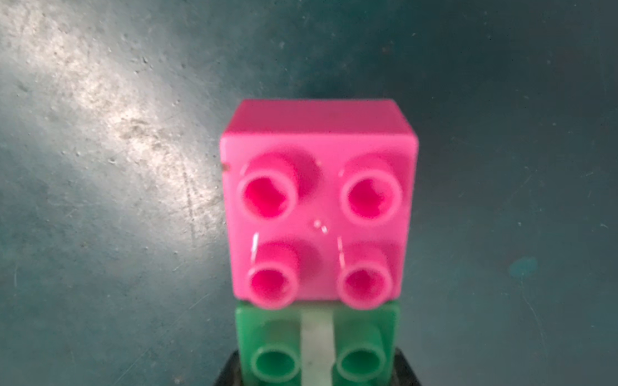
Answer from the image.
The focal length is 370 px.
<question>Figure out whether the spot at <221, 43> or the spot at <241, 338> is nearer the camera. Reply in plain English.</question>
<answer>Of the spot at <241, 338> and the spot at <221, 43>, nearest the camera position is the spot at <241, 338>.</answer>
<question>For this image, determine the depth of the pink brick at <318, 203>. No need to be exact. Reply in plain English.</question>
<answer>Relative to the camera, the pink brick at <318, 203> sits at a depth of 7 centimeters.</answer>
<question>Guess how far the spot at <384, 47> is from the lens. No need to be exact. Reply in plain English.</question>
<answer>From the viewpoint of this photo, the spot at <384, 47> is 15 centimeters away.</answer>
